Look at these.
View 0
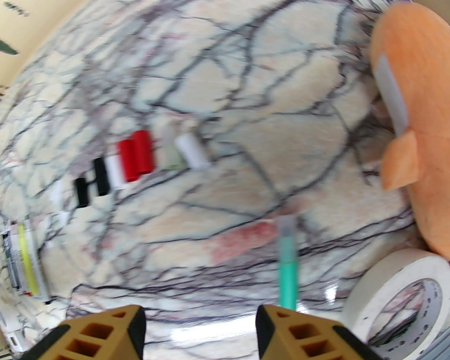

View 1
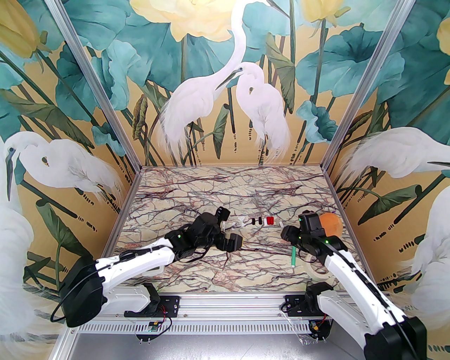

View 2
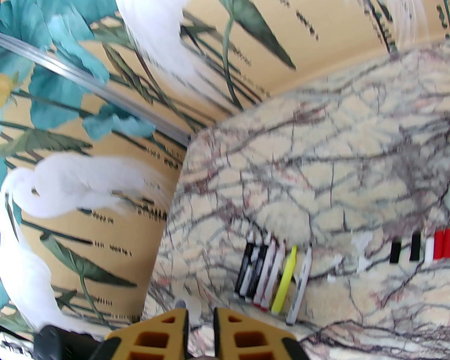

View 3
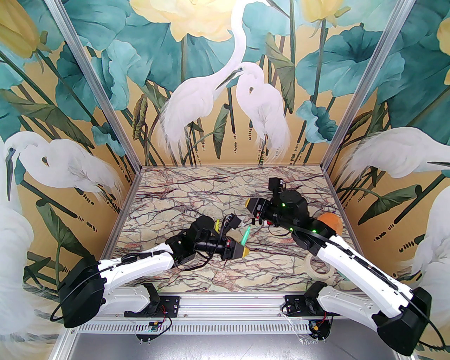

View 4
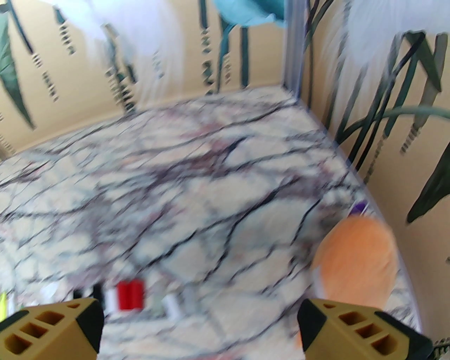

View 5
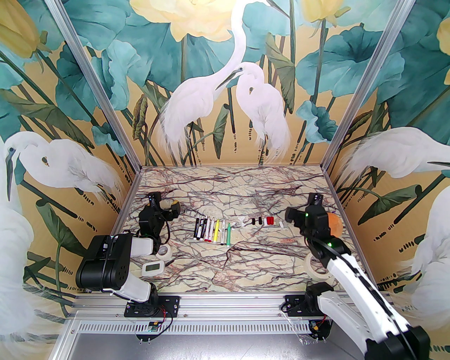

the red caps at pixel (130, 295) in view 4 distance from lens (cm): 25.1
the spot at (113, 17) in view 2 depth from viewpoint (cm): 45.1
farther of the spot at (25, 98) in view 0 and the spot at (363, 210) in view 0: spot at (25, 98) in view 0
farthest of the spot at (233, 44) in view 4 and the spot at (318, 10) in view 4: spot at (233, 44) in view 4
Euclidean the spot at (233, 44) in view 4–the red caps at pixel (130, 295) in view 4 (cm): 50.6
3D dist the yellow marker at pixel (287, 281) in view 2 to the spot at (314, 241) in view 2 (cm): 7.9
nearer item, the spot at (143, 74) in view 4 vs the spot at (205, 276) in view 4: spot at (205, 276) in view 4
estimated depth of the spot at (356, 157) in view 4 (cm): 38.3
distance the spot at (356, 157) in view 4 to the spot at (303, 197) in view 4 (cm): 17.6
